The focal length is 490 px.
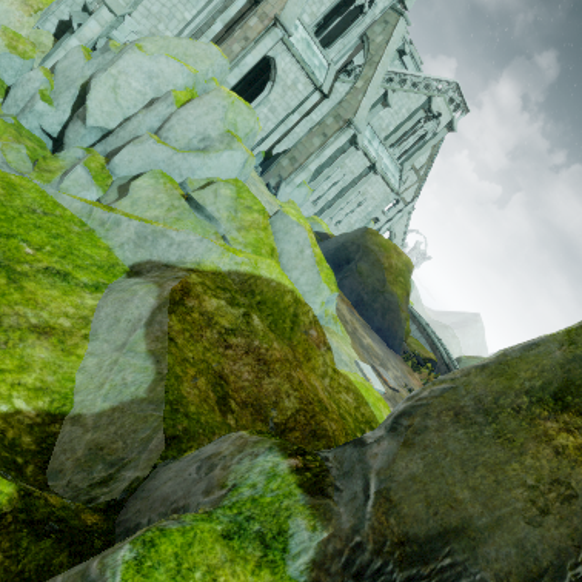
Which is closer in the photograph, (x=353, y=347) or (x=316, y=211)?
(x=353, y=347)

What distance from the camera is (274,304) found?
4.98 m

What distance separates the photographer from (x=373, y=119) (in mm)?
33244

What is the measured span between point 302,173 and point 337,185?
8.85 meters

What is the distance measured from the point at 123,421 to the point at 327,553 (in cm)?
170

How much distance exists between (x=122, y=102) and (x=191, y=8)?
7.84 m

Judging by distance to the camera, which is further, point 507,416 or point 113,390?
point 113,390

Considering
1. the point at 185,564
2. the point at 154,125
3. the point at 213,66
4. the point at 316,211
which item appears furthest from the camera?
the point at 316,211

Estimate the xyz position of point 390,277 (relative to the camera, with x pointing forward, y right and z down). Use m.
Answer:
(23.43, 4.81, -0.66)

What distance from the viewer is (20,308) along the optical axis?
3647 mm

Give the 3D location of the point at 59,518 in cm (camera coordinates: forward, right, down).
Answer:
(215, -97, 96)

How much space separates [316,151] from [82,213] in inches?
878

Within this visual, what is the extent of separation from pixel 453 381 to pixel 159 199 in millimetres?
14860

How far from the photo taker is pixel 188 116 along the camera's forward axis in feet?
56.6

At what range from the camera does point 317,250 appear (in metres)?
16.0

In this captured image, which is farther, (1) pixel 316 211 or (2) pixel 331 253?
(1) pixel 316 211

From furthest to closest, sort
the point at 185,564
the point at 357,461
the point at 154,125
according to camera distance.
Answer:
the point at 154,125, the point at 357,461, the point at 185,564

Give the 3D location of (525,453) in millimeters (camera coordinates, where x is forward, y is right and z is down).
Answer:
(1940, 946, 649)

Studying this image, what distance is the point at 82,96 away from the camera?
66.0 ft

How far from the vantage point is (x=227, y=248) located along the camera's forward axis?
514cm

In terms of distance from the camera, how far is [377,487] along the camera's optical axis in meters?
1.89

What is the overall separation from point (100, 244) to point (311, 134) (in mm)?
23588

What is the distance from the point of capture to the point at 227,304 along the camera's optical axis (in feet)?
14.8
